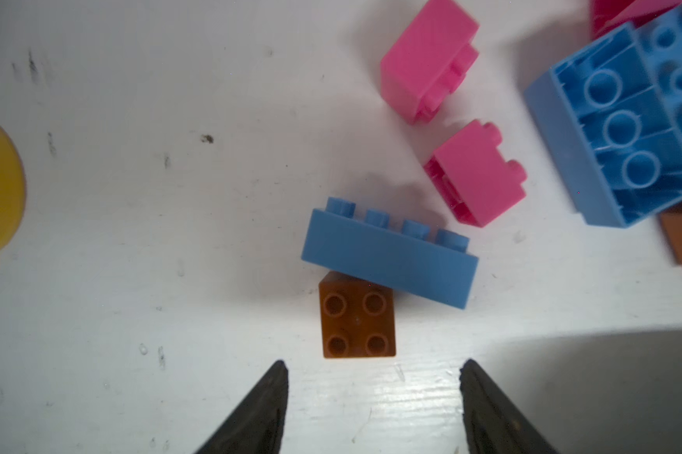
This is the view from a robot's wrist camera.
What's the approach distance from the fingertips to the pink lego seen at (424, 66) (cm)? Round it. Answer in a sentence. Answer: Counting only the direction the gripper points, the pink lego seen at (424, 66) is ahead of the jaw tips by 4 centimeters.
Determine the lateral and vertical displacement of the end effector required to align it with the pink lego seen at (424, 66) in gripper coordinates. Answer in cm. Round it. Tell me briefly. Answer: It's 2 centimeters to the right and 9 centimeters up.
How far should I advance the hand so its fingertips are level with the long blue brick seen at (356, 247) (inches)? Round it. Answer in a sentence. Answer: The remaining forward travel before the fingers are even with the long blue brick seen at (356, 247) is 1 inch.
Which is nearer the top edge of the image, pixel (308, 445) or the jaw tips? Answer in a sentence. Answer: The jaw tips are closer to the top edge than pixel (308, 445).
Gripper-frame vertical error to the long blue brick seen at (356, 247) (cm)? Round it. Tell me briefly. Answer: Move the gripper 4 centimeters up.
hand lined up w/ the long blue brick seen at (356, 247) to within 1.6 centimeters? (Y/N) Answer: N.
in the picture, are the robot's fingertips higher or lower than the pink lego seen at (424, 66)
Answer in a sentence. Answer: In the picture, the robot's fingertips appear lower than the pink lego seen at (424, 66).
